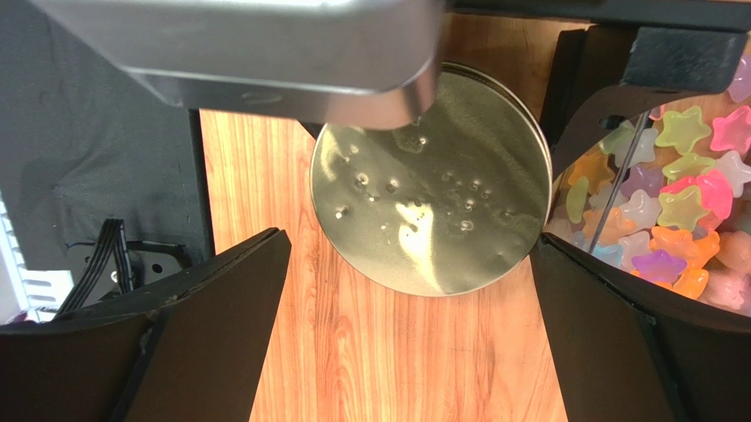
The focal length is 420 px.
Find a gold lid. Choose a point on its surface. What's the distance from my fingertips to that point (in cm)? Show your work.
Where the fingertips would meet: at (407, 242), depth ≈ 14.9 cm
Gold lid: at (432, 188), depth ≈ 14.0 cm
Forward = object depth - fingertip depth = 14.0 - 14.9 = -0.9 cm
Right of the fingertips ≈ 0.9 cm
Down from the fingertips ≈ -1.9 cm
Straight-line distance = √(forward² + right² + down²) = √((-0.9)² + 0.9² + (-1.9)²) = 2.3 cm
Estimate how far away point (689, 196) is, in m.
0.181
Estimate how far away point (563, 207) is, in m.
0.199
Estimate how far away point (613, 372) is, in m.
0.089
